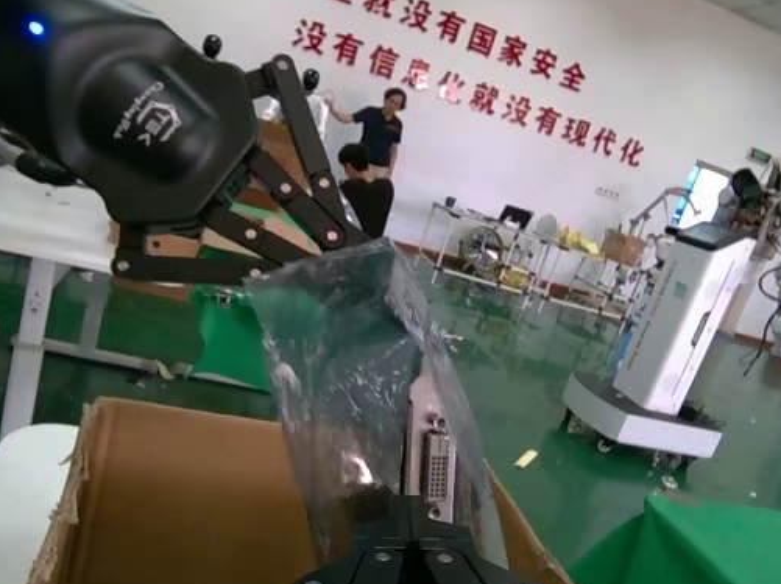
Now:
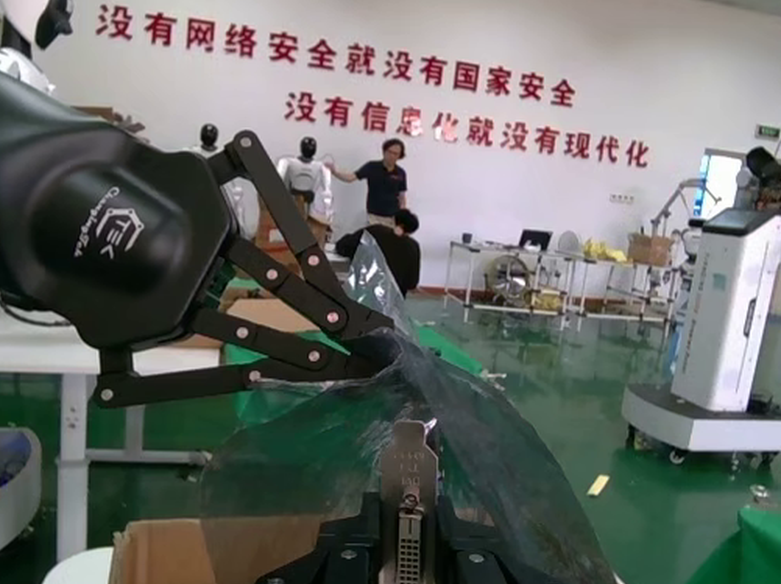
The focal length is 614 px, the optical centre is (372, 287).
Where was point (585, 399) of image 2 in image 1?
[531, 377]
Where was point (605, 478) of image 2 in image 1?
[534, 454]
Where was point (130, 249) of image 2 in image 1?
[165, 141]
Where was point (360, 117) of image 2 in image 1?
[368, 59]
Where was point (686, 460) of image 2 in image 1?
[612, 450]
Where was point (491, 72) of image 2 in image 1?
[507, 40]
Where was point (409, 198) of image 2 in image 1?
[400, 151]
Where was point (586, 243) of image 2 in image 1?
[564, 230]
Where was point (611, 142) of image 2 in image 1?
[609, 135]
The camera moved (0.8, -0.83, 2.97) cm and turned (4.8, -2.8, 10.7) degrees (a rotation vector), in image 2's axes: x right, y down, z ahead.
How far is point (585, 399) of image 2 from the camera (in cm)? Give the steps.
In image 1: (531, 377)
Lens distortion: small
With the camera's turn undone = (531, 377) rotated by (-4.8, 2.8, -10.7) degrees = (585, 397)
Parallax in y = 397 − 399 = -2 px, too small to triangulate
Depth ≈ 357.3 cm
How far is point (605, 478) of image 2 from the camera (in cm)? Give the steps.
In image 1: (534, 454)
Lens distortion: small
With the camera's turn undone = (534, 454) rotated by (-4.8, 2.8, -10.7) degrees = (605, 476)
Parallax in y = 476 − 478 = -2 px, too small to triangulate
Depth ≈ 259.1 cm
